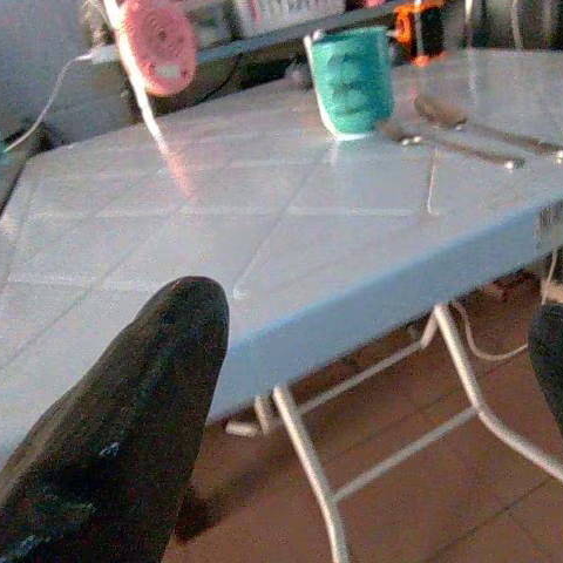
Input: Does the teal cup measure less than 10 cm from side to side? Return a boolean.
Output: True
Input: Need to know how long the teal cup is before moving on. Round it.
Output: 11 cm.
Input: Say how far the fork is from the teal cup. Round it.
Output: 11 cm.
